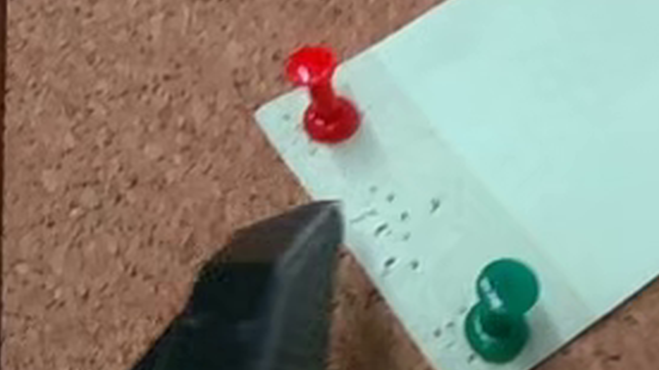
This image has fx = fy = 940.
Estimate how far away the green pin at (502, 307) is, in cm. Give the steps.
Physical span ~ 1.2 cm
Edge pixels: (487, 362), (516, 261)
Span in pixels = sqrt((516 - 487)**2 + (362 - 261)**2) = 105 px
Distance = focal length * physical span / span in pixels = 940 * 1.2 / 105 = 10.7 cm
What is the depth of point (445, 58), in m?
0.134
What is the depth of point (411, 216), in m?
0.120
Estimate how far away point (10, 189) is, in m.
0.123
